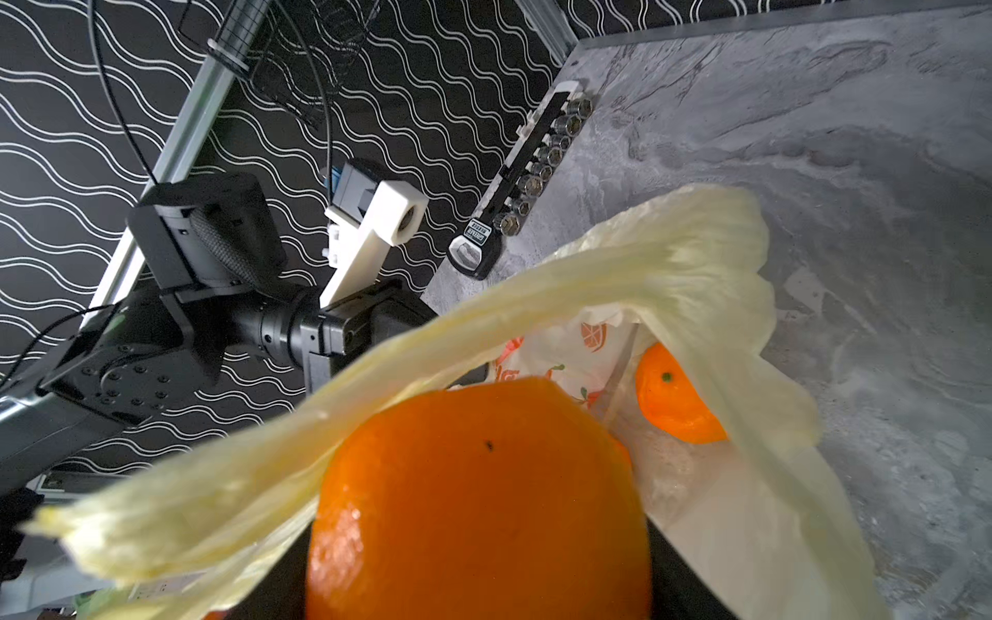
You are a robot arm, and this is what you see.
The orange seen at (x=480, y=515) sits 4.0 centimeters from the gripper's fingertips.
